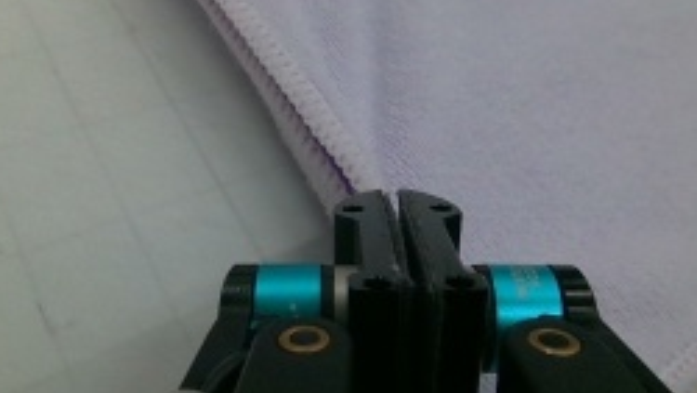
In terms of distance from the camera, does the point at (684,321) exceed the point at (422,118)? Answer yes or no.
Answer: No.
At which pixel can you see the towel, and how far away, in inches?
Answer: (634,59), 7.8 inches
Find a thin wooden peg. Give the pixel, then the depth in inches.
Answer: I can't answer that: there isn't a thin wooden peg in the photo.
